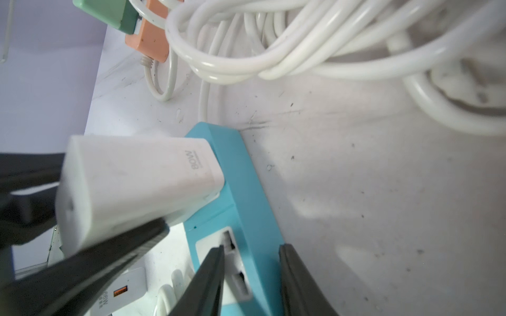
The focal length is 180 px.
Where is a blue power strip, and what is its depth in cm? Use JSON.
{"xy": [241, 210], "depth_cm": 9.7}
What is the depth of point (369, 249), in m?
0.09
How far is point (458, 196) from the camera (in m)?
0.07
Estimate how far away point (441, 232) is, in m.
0.07
